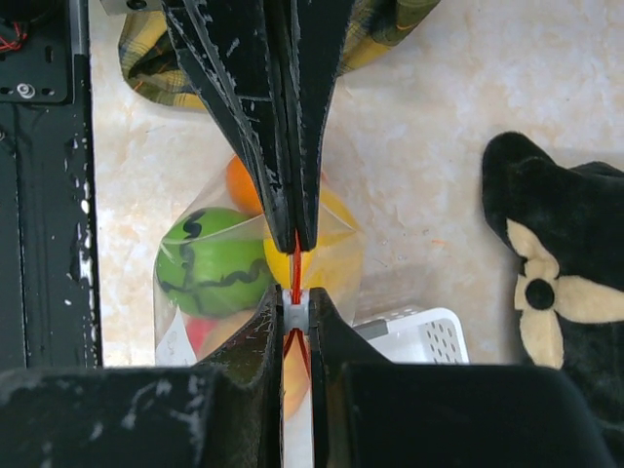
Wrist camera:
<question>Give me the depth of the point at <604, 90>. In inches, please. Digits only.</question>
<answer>17.3</answer>
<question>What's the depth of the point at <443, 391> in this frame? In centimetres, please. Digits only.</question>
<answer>3.3</answer>
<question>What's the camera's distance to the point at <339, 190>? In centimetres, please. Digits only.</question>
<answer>40.2</answer>
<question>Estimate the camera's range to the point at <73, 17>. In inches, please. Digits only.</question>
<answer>14.3</answer>
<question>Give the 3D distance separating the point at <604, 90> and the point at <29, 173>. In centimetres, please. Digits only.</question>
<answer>62.6</answer>
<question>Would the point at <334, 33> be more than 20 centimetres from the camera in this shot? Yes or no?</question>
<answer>no</answer>
